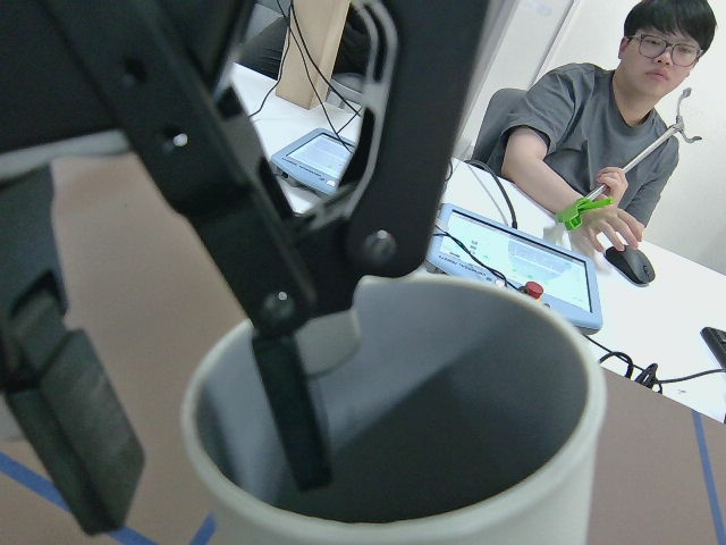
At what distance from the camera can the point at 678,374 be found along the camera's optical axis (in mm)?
831

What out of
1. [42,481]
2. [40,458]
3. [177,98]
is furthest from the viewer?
[42,481]

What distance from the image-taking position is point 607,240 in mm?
1109

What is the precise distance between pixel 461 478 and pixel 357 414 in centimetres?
3.9

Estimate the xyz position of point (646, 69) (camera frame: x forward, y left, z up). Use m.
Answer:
(1.176, -0.633, 0.452)

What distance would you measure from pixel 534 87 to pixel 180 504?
4.228 ft

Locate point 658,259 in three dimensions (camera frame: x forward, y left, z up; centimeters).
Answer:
(114.9, -64.4, 2.5)

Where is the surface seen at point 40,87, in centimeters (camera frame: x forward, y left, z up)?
(7.8, 4.8, 2.7)

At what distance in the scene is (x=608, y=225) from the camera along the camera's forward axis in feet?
3.505

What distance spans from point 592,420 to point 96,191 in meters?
0.615

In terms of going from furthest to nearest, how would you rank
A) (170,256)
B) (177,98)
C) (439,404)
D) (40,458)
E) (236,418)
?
(170,256)
(439,404)
(236,418)
(40,458)
(177,98)

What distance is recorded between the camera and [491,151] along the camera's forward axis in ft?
4.702

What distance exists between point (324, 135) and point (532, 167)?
1.636ft

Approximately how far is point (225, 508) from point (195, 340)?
392mm

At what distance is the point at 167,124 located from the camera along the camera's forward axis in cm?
8.1

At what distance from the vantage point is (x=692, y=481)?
51.1 cm

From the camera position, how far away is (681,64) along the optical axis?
1.142 m

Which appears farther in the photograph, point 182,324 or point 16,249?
point 182,324

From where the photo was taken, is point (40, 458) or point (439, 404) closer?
point (40, 458)

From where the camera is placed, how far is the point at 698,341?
926 mm

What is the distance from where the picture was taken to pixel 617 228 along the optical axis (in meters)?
1.060

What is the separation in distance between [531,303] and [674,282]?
1117 mm

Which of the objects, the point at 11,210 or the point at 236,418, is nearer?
the point at 11,210
